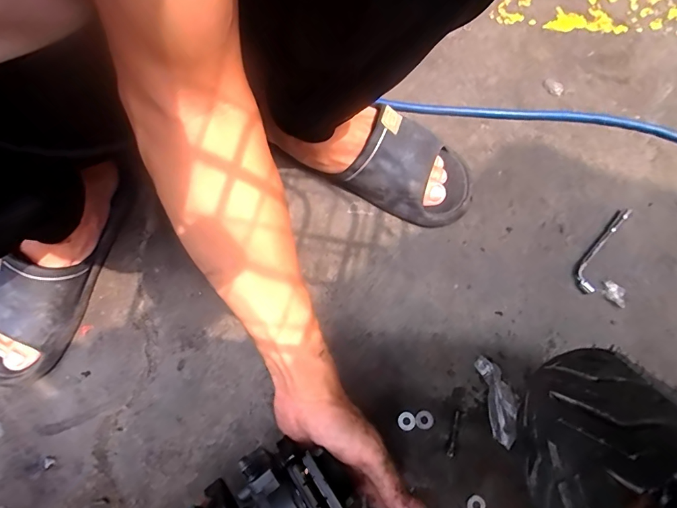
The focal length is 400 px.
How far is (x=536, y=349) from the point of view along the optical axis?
0.450 metres

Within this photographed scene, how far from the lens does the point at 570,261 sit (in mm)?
477

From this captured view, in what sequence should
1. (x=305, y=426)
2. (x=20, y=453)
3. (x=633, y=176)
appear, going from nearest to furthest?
(x=305, y=426)
(x=20, y=453)
(x=633, y=176)

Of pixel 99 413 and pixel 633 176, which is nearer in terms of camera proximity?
pixel 99 413

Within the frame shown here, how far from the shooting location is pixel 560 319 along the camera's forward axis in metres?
0.456

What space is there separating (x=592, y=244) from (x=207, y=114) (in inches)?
18.03

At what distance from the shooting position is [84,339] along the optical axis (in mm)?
457

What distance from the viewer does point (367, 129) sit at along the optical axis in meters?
0.475

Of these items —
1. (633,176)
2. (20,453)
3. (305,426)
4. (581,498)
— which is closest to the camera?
(581,498)

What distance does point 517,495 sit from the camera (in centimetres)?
40.8

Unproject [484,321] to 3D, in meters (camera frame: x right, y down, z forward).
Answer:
(0.167, 0.077, 0.459)

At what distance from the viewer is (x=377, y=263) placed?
48.5cm

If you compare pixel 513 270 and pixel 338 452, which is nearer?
pixel 338 452

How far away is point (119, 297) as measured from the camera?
47.3cm

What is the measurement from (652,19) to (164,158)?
69.8cm

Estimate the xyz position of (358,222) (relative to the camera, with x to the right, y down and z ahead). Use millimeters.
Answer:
(24, -40, 500)

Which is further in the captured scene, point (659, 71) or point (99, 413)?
point (659, 71)

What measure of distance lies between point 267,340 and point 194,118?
174mm

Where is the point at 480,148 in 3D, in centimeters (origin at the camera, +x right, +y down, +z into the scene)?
(18.8, -14.0, 53.0)

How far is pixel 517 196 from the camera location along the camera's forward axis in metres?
0.504

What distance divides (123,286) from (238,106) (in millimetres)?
322

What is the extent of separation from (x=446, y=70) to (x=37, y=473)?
0.699 m

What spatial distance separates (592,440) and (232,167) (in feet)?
0.816
